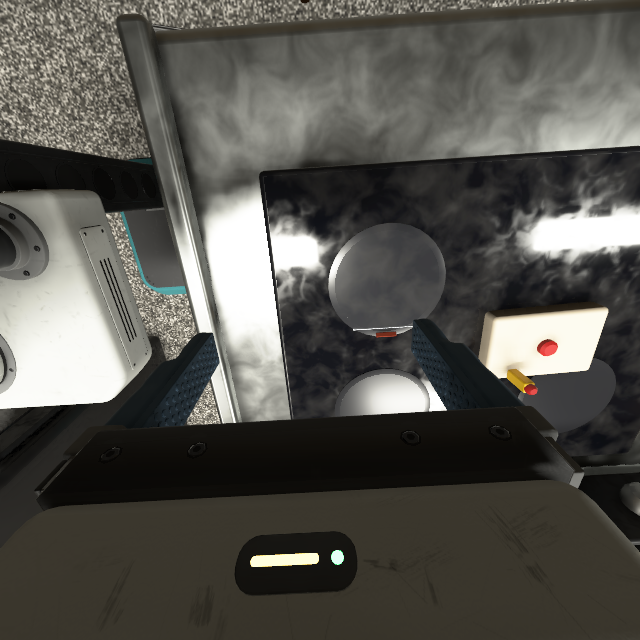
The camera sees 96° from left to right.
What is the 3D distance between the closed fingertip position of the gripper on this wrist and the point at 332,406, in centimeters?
41.9

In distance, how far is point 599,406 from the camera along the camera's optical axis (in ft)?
1.835

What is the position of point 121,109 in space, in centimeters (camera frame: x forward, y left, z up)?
(112.8, 78.0, 82.7)

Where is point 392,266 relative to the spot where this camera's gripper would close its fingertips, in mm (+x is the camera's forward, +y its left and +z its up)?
(276, -114, 94)

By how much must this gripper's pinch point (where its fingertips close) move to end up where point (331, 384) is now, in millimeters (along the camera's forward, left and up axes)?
(368, -25, -107)

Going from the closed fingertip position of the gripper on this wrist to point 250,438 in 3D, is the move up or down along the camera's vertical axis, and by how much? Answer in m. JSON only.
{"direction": "down", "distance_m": 0.017}

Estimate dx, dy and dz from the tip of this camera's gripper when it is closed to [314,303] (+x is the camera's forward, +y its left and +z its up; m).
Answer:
(0.302, 0.005, 0.039)

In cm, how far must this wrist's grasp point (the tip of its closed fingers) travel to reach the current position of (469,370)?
8.1

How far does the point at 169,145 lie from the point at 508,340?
1.855ft

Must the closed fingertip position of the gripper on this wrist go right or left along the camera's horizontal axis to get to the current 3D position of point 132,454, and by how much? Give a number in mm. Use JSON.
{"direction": "left", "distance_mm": 41}

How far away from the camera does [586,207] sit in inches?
16.28

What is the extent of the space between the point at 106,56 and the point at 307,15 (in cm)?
75.4

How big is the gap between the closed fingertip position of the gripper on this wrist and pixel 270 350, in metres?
0.366

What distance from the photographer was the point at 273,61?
352 mm

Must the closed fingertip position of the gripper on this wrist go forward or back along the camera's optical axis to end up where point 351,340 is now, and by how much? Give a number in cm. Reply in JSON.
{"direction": "forward", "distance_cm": 33.1}

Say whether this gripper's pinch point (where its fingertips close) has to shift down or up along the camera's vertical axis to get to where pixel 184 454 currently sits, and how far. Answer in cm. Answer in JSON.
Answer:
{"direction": "down", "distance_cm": 1.9}

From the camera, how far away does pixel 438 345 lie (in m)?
0.131

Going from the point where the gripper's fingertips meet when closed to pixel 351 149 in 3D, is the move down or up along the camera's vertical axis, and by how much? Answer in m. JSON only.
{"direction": "up", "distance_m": 0.244}

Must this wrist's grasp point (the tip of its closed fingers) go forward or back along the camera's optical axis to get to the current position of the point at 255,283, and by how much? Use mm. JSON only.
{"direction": "forward", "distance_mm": 302}

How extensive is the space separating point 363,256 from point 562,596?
416 millimetres
